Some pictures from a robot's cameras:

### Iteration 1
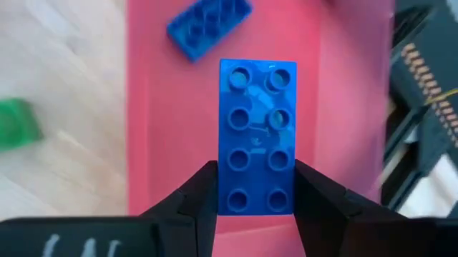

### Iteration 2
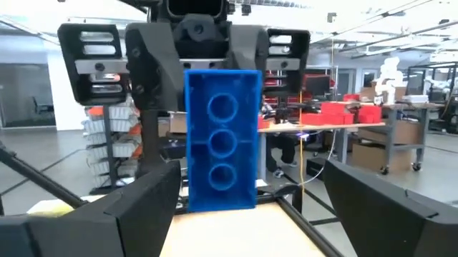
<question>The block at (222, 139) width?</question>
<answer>Something like 1.3 inches.</answer>
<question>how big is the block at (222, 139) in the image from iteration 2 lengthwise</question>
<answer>I'd guess 2.6 inches.</answer>
